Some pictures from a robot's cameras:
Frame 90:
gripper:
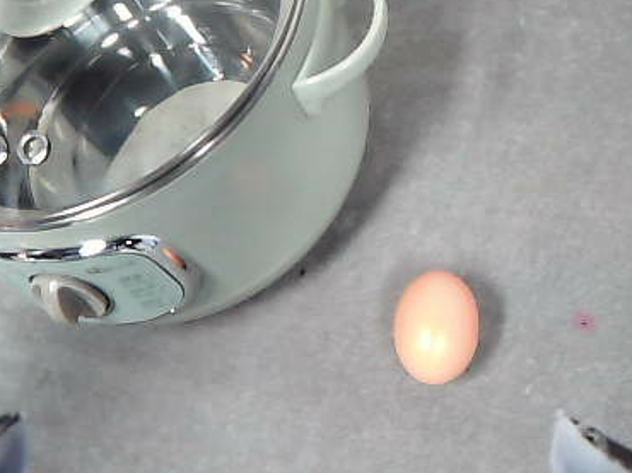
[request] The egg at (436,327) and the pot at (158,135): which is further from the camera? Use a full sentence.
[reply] Between the egg at (436,327) and the pot at (158,135), the more distant from the lens is the pot.
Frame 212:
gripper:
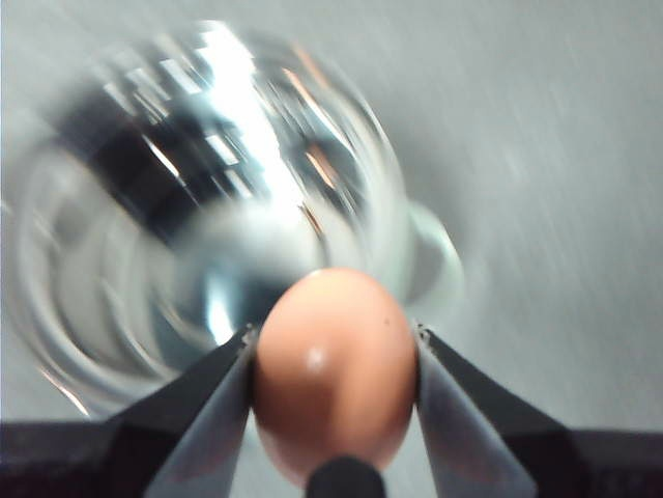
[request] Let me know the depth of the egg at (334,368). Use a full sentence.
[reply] The egg at (334,368) has a depth from the camera of 102 mm.
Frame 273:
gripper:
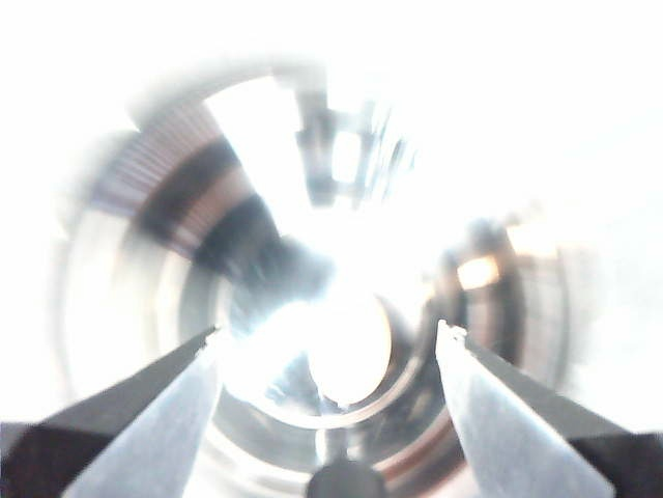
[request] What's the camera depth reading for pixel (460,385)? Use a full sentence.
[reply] The camera sees pixel (460,385) at a depth of 116 mm.
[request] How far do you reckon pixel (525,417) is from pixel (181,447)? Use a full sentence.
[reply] From pixel (525,417) to pixel (181,447) it is 71 mm.
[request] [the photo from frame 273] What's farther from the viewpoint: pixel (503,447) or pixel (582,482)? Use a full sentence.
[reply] Between pixel (503,447) and pixel (582,482), the greater distance from the camera belongs to pixel (503,447).
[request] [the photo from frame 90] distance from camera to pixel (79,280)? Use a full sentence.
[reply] Along the camera's viewing axis, pixel (79,280) is 372 mm out.
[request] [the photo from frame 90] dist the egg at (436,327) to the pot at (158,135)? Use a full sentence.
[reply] The real-world distance between the egg at (436,327) and the pot at (158,135) is approximately 233 mm.
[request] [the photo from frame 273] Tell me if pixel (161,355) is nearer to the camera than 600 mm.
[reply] yes
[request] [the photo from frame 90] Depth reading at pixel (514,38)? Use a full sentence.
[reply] The distance from the camera to pixel (514,38) is 487 mm.
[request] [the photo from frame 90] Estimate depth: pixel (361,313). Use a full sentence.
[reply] The depth of pixel (361,313) is 430 mm.
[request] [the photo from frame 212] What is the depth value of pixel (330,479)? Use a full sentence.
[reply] The depth of pixel (330,479) is 69 mm.
